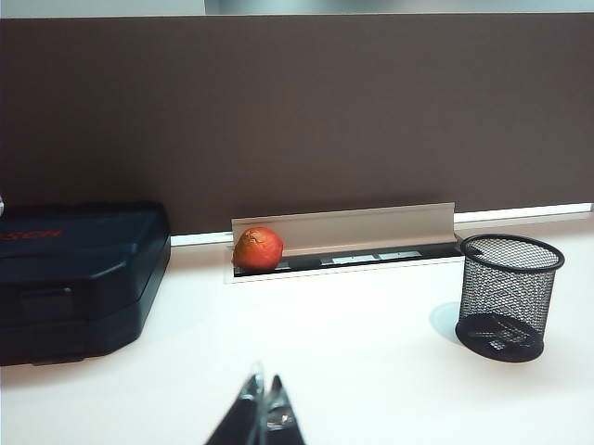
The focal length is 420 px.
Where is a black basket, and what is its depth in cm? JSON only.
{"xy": [510, 269], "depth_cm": 37.3}
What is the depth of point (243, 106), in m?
0.62
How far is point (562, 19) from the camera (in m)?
0.65
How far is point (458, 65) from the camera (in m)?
0.65
